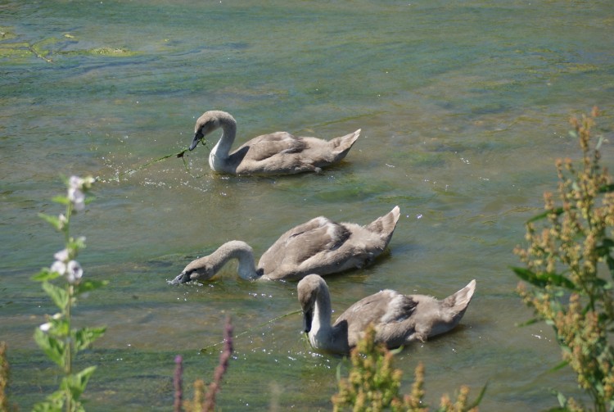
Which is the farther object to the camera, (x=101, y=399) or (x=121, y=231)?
(x=121, y=231)

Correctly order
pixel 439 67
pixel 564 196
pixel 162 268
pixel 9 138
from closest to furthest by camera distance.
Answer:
pixel 564 196 → pixel 162 268 → pixel 9 138 → pixel 439 67

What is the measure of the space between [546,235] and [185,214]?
11449 millimetres

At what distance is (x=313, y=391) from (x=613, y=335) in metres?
2.36

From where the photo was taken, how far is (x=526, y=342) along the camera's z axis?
14.0 m

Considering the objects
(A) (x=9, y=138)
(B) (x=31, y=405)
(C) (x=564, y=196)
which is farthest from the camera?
(A) (x=9, y=138)

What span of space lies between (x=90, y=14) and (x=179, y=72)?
21.6 ft

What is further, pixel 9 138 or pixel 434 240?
pixel 9 138

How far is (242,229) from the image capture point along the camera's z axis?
1883 cm

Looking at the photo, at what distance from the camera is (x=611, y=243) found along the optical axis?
316 inches

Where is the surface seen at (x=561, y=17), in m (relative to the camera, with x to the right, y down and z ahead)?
(4.13, -3.06, 32.50)

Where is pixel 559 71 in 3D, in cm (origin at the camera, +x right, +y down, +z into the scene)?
(343, -182, 2722)

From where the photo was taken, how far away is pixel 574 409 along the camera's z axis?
7.61 meters

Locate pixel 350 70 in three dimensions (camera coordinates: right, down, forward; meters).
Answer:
(0.61, -1.91, 28.08)

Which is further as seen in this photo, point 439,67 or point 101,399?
point 439,67

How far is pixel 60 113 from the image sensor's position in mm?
24781

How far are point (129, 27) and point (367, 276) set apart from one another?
16.5 m

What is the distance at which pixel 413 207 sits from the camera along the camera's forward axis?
63.2 feet

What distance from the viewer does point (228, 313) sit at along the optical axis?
605 inches

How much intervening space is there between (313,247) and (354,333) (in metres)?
2.74

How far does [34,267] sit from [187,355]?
10.9 feet

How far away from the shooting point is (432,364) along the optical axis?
44.7 feet

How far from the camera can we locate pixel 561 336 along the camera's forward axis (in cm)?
787
